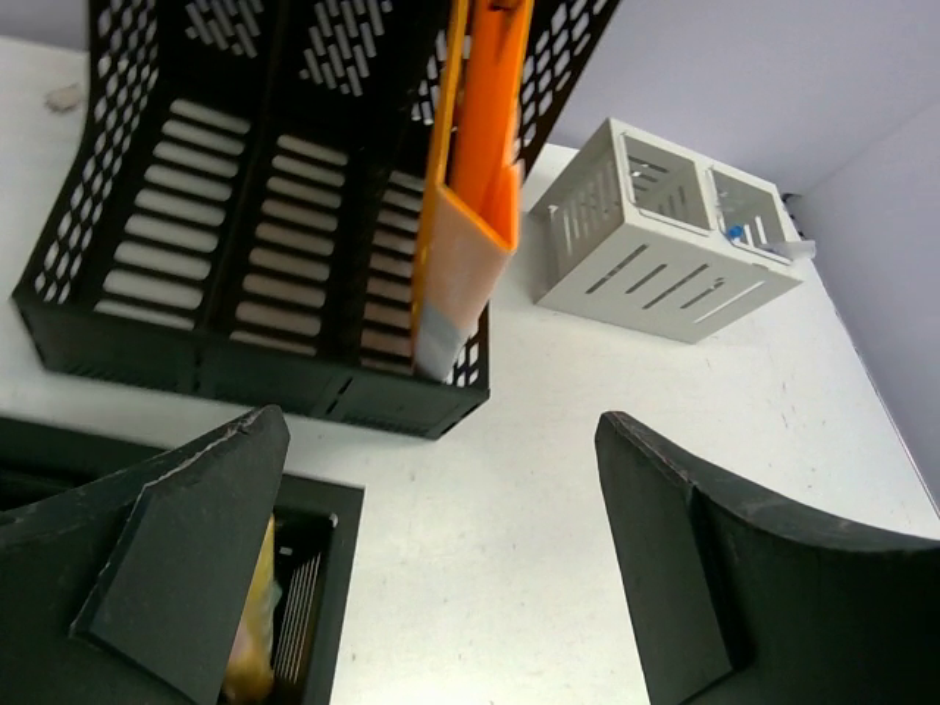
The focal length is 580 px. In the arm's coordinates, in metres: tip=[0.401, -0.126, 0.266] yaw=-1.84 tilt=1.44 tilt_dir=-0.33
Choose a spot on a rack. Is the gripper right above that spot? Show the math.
Rack: pixel (178, 221)
Going straight down, the gripper lands at: (323, 534)
Gap right in the picture ≈ -0.112 m
Gap up in the picture ≈ 0.232 m
Picture right, in the arm's axes = (cos(yaw), sin(yaw)) = (cos(-1.84), sin(-1.84)) = (-0.266, -0.964)
Picture up, in the arm's axes = (-sin(yaw), cos(yaw)) = (0.964, -0.266)
Move = gap right · picture right + gap up · picture up = -0.112 · (-0.266, -0.964) + 0.232 · (0.964, -0.266) = (0.253, 0.046) m
Target = tip + move = (0.401, -0.126) + (0.253, 0.046) = (0.654, -0.080) m
Length of the move = √(0.253² + 0.046²) = 0.257 m
Lined up (within 0.02 m)? 0.257 ≥ 0.02, so no
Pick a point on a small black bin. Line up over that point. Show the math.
Small black bin: pixel (316, 589)
Going straight down, the gripper lands at: (323, 534)
Gap right in the picture ≈ 0.000 m
Gap up in the picture ≈ -0.023 m
Picture right, in the arm's axes = (cos(yaw), sin(yaw)) = (cos(-1.84), sin(-1.84)) = (-0.266, -0.964)
Picture up, in the arm's axes = (-sin(yaw), cos(yaw)) = (0.964, -0.266)
Move = gap right · picture right + gap up · picture up = 0.000 · (-0.266, -0.964) + (-0.023) · (0.964, -0.266) = (-0.022, 0.006) m
Target = tip + move = (0.401, -0.126) + (-0.022, 0.006) = (0.379, -0.120) m
Length of the move = √((-0.022)² + 0.006²) = 0.023 m
Lined up before moving (within 0.02 m)? 0.023 ≥ 0.02, so no
